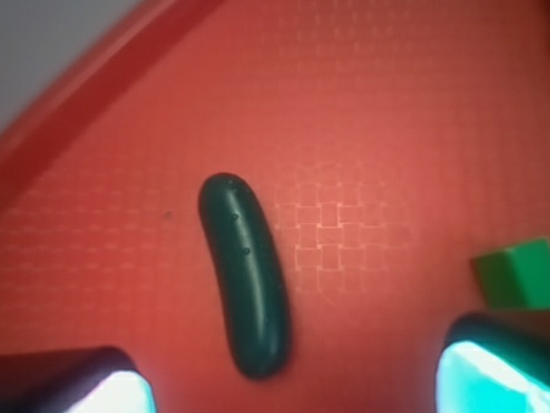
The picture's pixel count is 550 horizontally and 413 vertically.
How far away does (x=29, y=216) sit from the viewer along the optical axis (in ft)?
0.562

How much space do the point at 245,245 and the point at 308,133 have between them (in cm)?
5.7

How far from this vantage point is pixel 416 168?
0.507 ft

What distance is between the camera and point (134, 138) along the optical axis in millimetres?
173

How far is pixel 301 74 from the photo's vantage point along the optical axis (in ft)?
0.558

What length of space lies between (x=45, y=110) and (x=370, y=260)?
14.9 centimetres

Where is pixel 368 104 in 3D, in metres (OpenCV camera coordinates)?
(0.038, -0.042, 0.164)

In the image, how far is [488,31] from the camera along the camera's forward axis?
16.4 centimetres

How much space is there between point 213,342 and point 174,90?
10.6cm

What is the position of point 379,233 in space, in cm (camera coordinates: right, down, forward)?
(3.9, 1.0, 15.1)

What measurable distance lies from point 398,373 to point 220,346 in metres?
0.066

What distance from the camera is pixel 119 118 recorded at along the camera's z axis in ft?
0.579

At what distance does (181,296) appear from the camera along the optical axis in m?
0.155

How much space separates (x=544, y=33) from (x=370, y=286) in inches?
5.16

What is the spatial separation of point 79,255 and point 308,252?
0.305 feet

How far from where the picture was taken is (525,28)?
0.162 meters

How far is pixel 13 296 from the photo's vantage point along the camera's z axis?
16.4 centimetres

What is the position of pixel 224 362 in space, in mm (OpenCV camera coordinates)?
(-19, 58, 147)
